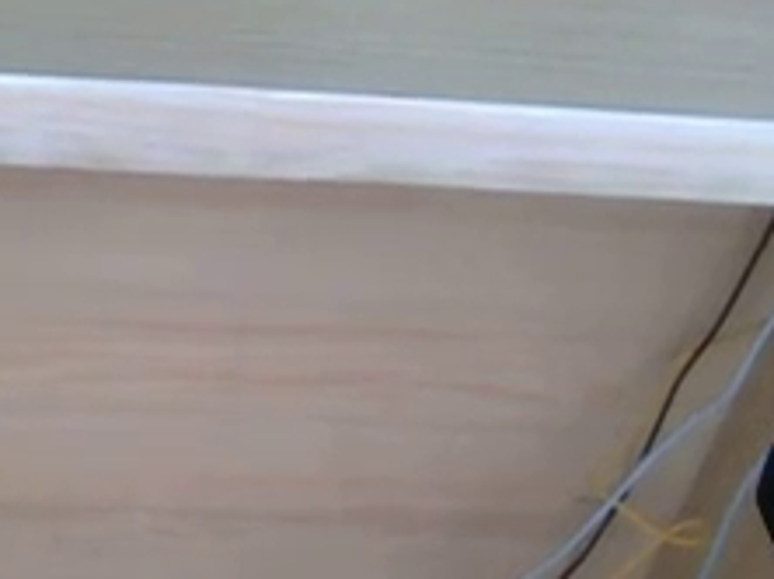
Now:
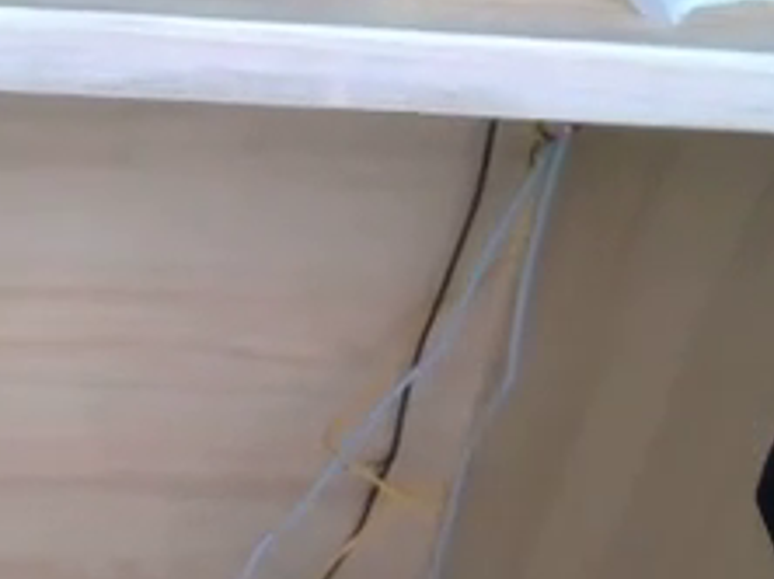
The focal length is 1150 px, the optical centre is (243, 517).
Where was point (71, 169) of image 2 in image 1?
[373, 208]
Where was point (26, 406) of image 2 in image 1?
[276, 442]
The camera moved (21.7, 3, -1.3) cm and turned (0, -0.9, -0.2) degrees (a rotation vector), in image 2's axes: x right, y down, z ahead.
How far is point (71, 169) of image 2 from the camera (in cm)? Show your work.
Match in image 1: (373, 208)
Lens distortion: small
Without the rotation = (373, 208) rotated by (0, 0.9, 0.2) degrees = (392, 208)
Shift in x = 392 - 71 = 321 px
Pixels from centre = 392 - 243 = 149 px
Depth = (focal length · move right - pixels from centre · move ahead) / shift = (1150 · 21.7 - 149 · (-1.3)) / 321 = (24955 - (-193.7)) / 321 = 25148.7 / 321 = 78.3 cm
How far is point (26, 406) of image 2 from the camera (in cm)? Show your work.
Match in image 1: (276, 442)
Lens distortion: small
Without the rotation = (276, 442) rotated by (0, 0.9, 0.2) degrees = (294, 442)
Shift in x = 294 - 26 = 268 px
Pixels from centre = 294 - 243 = 51 px
Depth = (focal length · move right - pixels from centre · move ahead) / shift = (1150 · 21.7 - 51 · (-1.3)) / 268 = (24955 - (-66.3)) / 268 = 25021.3 / 268 = 93.4 cm
